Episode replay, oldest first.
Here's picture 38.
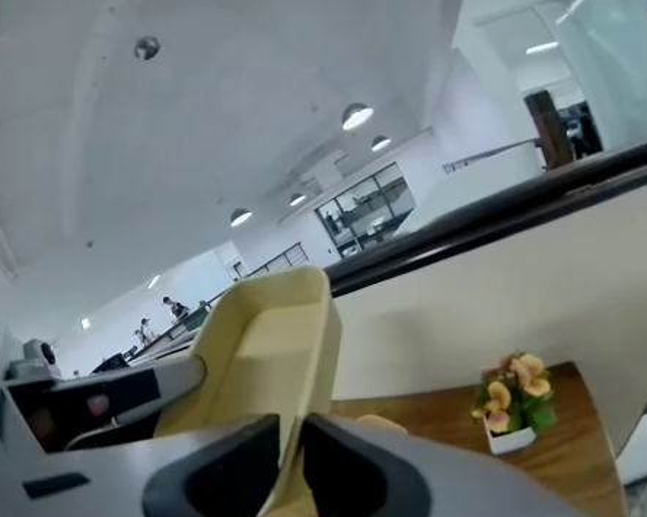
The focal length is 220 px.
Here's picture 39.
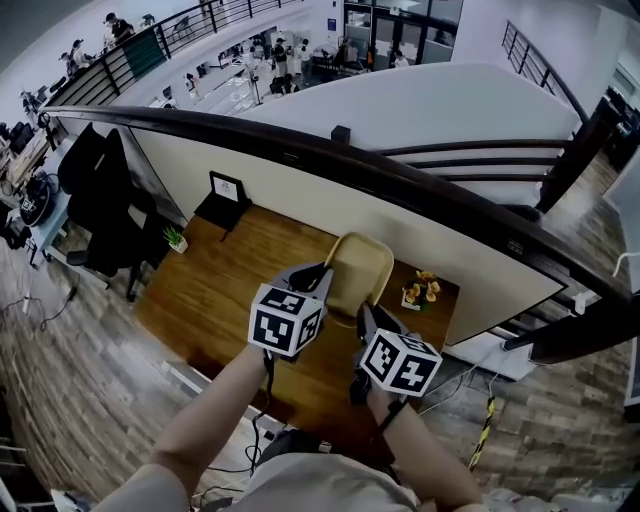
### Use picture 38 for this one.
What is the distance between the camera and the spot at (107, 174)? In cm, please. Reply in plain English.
It's roughly 221.3 cm from the lens.

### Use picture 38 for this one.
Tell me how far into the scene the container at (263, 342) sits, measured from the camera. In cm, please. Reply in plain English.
Somewhere near 16.2 cm.

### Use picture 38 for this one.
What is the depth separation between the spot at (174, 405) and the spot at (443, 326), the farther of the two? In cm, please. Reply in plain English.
Depth difference is 21.7 cm.

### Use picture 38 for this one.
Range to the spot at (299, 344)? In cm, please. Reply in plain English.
Somewhere near 14.8 cm.

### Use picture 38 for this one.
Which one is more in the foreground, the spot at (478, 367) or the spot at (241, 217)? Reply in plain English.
The spot at (478, 367) is nearer.

